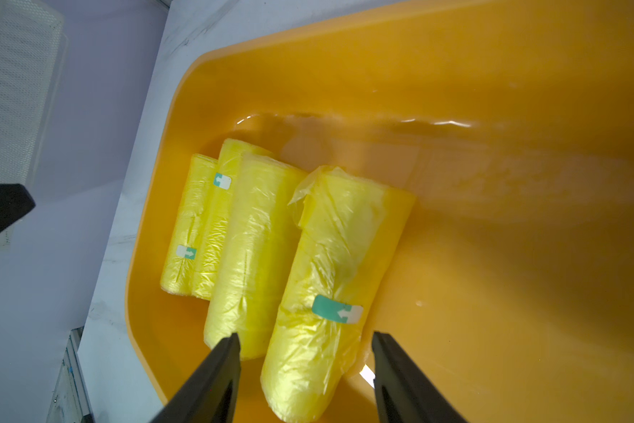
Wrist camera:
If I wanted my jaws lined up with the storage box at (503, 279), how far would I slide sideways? right: 11 cm
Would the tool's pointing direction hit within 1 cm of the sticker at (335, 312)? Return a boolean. false
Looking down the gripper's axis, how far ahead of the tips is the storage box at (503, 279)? 4 cm
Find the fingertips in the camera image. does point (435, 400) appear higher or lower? lower
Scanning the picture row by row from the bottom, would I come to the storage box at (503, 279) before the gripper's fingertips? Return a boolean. false
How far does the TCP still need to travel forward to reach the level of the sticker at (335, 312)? 3 cm
